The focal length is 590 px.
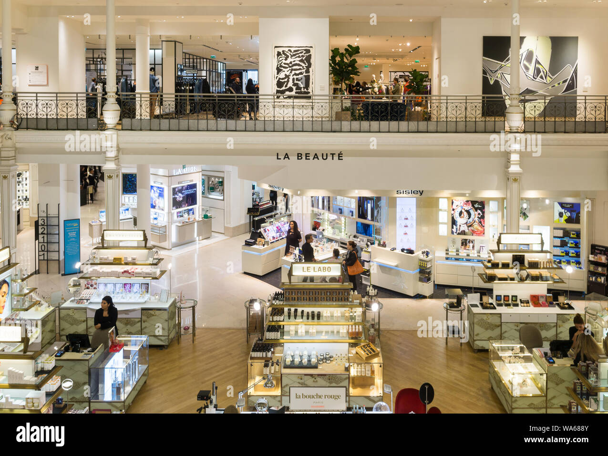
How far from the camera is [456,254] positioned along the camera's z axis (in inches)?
556

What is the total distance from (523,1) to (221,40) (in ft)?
34.0

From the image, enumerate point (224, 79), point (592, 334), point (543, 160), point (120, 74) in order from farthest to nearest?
point (224, 79) > point (120, 74) > point (543, 160) > point (592, 334)

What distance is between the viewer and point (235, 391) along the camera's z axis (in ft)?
27.7

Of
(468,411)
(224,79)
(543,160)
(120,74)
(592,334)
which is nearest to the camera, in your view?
(468,411)

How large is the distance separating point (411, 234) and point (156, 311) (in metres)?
6.76

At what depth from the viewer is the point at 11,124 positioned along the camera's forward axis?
1203 centimetres

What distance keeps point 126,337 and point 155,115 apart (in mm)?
6549

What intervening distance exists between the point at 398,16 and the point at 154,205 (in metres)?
8.78

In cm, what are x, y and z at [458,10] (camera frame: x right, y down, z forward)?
(353, -497, 1338)

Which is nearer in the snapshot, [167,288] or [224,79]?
[167,288]

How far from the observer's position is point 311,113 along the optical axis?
13383 mm

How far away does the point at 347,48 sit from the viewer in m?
14.3

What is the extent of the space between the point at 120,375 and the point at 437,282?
852 cm

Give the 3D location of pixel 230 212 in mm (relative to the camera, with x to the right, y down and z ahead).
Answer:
(-2396, -502, 18962)

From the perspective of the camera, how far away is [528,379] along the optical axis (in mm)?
7845

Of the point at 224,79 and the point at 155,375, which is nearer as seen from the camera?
the point at 155,375

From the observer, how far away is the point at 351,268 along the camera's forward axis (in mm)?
11839

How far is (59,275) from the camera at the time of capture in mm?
14639

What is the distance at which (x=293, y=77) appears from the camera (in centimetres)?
1364

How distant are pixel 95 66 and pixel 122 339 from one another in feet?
57.6

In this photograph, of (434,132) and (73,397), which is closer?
(73,397)

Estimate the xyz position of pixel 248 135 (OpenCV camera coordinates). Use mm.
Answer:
(-1156, -1937, 12223)
